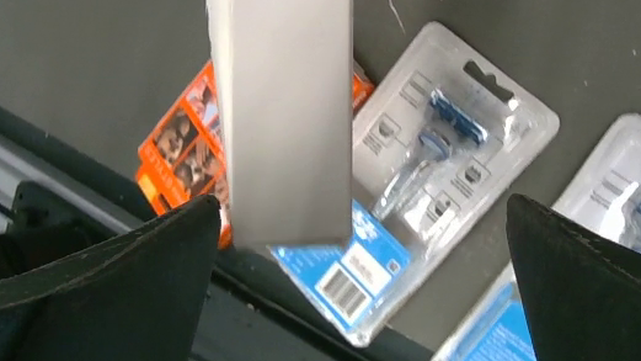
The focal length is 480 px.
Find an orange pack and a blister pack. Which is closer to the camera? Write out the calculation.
Orange pack: at (183, 160), depth ≈ 35.3 cm
Blister pack: at (449, 129), depth ≈ 29.0 cm
Comparison: 29.0 < 35.3
Closer to the camera: blister pack
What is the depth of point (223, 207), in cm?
34.1
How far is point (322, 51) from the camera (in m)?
0.13
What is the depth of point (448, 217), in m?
0.30
